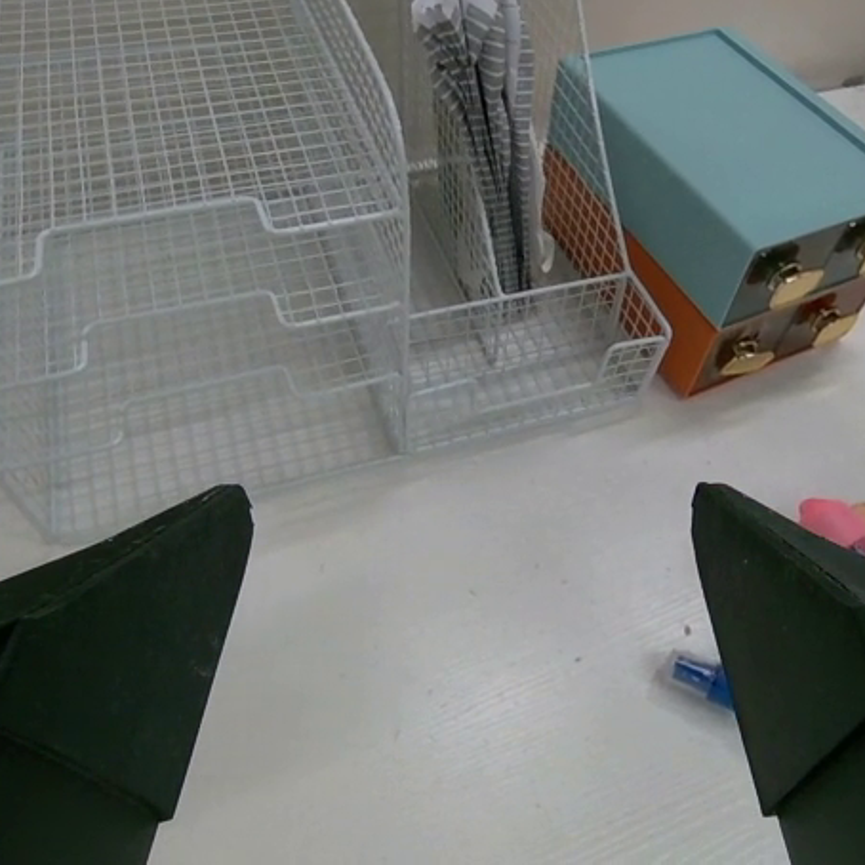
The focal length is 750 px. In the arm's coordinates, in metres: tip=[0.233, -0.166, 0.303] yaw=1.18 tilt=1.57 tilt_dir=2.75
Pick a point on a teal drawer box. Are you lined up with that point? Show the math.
Teal drawer box: pixel (763, 199)
Spot straight below the gripper: (438, 815)
Error right in the image ≈ 0.186 m
Error up in the image ≈ 0.322 m
Image right, in the arm's axes = (cos(yaw), sin(yaw)) = (cos(1.18), sin(1.18)) = (0.381, 0.925)
Image up, in the arm's axes = (-sin(yaw), cos(yaw)) = (-0.925, 0.381)
Move = error right × image right + error up × image up = 0.186 × (0.381, 0.925) + 0.322 × (-0.925, 0.381) = (-0.227, 0.295) m
New position = tip + move = (0.233, -0.166) + (-0.227, 0.295) = (0.006, 0.129) m
Distance to move = √((-0.227)² + 0.295²) = 0.372 m
Lined up (within 0.02 m)? 0.372 ≥ 0.02, so no
